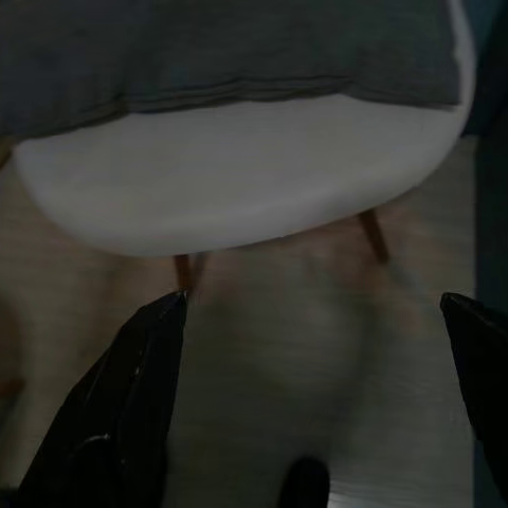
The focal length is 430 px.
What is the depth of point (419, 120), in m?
0.358
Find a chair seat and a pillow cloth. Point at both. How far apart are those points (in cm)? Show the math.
Chair seat: at (209, 179), depth ≈ 38.7 cm
Pillow cloth: at (70, 64), depth ≈ 33.9 cm
Gap across the image ≈ 13.4 cm
Depth gap = 38.7 - 33.9 = 4.8 cm
Distance = sqrt(gap across the image^2 + depth gap^2) = sqrt(13.4^2 + 4.8^2) = 14.2 cm
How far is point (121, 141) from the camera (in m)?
0.401
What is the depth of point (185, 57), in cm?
34.0
